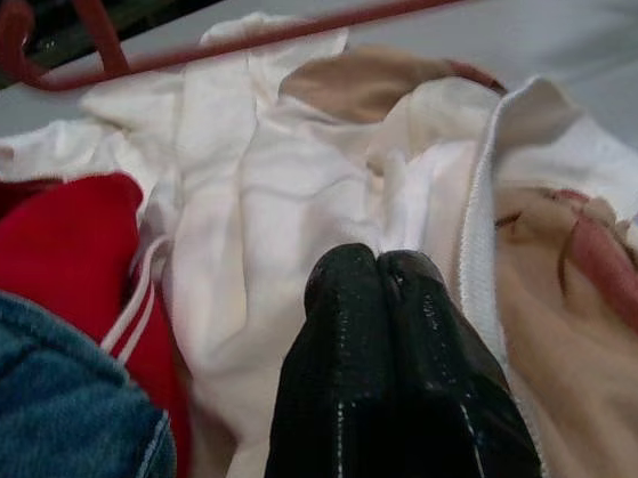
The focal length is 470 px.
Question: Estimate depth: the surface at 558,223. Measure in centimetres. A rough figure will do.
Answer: 15 cm

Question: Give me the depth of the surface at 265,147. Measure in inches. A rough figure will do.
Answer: 10 in

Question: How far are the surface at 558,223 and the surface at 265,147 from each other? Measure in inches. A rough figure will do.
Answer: 6 in

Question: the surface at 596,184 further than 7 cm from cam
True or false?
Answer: True

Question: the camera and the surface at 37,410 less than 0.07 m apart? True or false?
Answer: False

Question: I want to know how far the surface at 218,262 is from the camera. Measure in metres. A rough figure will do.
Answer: 0.18 m

